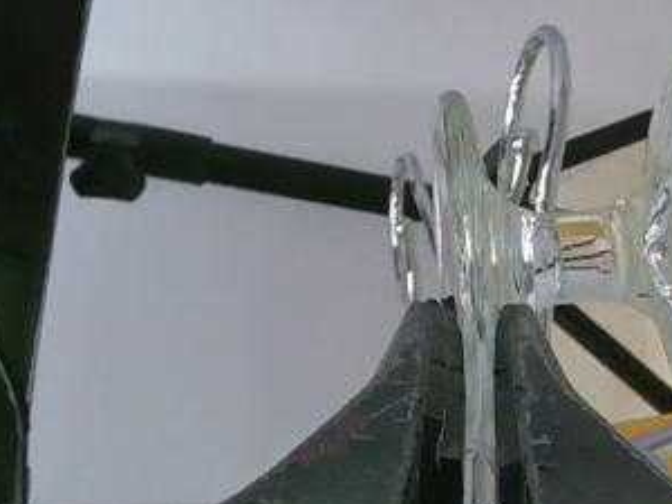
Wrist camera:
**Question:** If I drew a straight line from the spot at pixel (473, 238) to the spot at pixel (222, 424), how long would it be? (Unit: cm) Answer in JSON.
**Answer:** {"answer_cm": 93.2}

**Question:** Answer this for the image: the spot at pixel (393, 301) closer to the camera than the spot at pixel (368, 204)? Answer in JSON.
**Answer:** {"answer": false}

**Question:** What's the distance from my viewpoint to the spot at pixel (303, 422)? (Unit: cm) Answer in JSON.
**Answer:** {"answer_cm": 106.4}

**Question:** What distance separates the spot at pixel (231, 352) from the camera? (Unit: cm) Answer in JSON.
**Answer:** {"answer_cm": 106.3}

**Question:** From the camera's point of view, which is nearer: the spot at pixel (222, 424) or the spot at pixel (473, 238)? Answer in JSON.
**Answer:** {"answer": "spot at pixel (473, 238)"}

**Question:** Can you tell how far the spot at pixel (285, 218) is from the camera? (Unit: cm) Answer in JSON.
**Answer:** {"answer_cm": 110.2}

